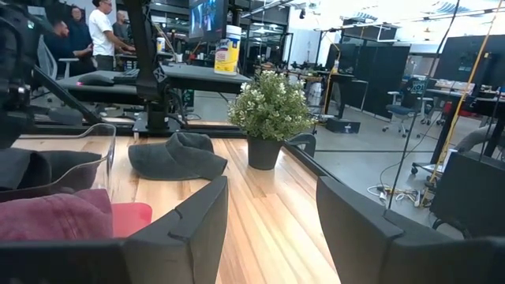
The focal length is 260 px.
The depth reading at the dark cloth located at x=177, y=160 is 52 cm.
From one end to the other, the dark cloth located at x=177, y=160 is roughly 18 cm.
